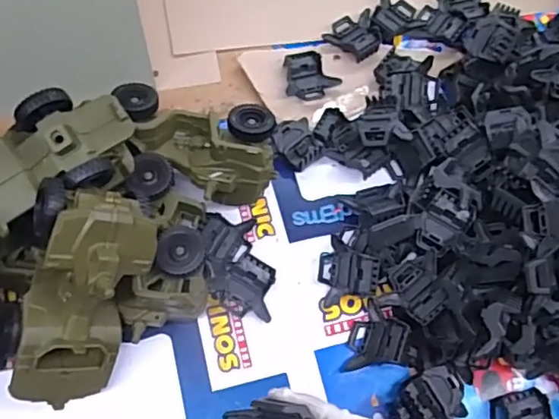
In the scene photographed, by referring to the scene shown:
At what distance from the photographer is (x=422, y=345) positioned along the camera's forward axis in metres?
0.506

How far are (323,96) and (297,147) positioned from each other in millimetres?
84

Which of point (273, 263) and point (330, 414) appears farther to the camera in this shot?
point (273, 263)

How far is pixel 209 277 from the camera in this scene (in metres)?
0.537

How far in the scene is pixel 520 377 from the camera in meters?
0.522

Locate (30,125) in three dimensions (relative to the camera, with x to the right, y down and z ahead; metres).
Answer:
(-0.196, -0.066, 0.450)

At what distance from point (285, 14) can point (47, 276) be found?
16.40 inches

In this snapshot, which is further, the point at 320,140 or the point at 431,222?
the point at 320,140

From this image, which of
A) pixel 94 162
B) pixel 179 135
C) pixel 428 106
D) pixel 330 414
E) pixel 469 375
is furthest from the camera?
pixel 428 106

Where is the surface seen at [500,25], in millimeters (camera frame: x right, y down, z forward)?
(224, -187, 581)

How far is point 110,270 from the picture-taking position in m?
0.412

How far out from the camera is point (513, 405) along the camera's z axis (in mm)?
492

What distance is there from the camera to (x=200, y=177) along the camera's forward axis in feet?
1.715

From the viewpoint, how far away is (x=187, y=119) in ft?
1.800

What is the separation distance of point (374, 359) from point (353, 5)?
1.370ft

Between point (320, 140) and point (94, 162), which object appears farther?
point (320, 140)

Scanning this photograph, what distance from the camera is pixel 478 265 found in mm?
488

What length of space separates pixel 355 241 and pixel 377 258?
1.22 inches

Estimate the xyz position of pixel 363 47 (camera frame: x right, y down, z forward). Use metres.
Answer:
(0.096, -0.185, 0.652)

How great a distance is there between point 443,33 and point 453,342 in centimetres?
36.9

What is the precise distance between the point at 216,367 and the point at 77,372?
0.120 m

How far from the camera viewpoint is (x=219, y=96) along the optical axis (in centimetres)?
62.8

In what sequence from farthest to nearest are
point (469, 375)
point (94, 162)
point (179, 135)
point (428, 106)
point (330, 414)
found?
point (428, 106), point (179, 135), point (469, 375), point (94, 162), point (330, 414)
